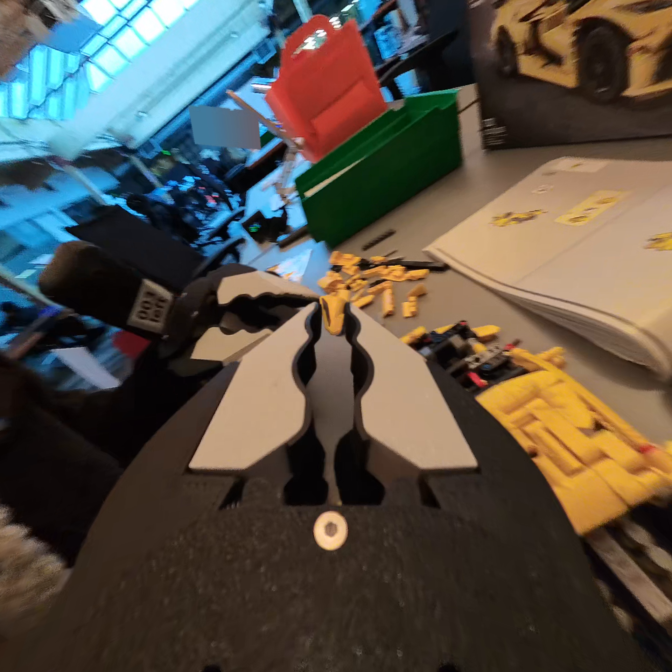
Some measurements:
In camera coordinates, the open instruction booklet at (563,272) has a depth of 23 centimetres.
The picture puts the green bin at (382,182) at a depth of 46 centimetres.
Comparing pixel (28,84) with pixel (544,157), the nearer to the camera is pixel (544,157).
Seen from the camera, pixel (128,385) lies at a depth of 31 centimetres.
